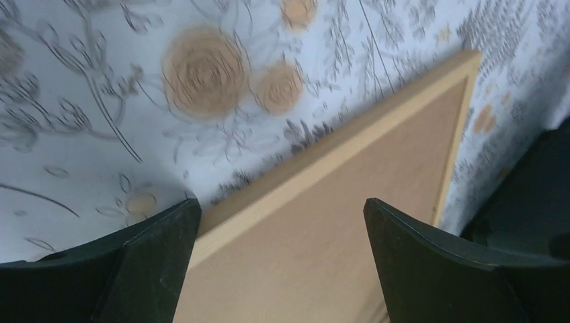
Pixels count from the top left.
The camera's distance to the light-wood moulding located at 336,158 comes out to 7.2 inches.
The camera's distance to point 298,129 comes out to 6.6 inches.
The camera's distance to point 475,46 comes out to 9.9 inches.
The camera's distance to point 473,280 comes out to 2.5 inches.
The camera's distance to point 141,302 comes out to 3.5 inches.
